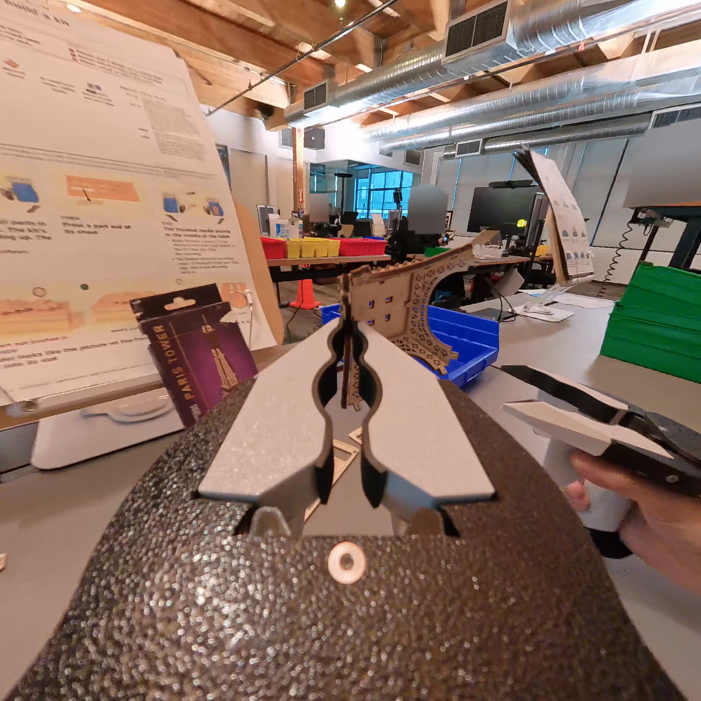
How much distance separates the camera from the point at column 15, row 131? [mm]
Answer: Roughly 293 millimeters from the viewpoint.
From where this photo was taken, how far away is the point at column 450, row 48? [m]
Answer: It's about 3.154 meters away.
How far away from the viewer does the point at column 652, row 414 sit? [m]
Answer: It's about 0.250 meters away.
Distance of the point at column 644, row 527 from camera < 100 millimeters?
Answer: Nope.
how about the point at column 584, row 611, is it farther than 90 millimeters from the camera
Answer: Nope.
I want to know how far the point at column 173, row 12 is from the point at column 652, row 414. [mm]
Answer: It's about 6142 millimeters.
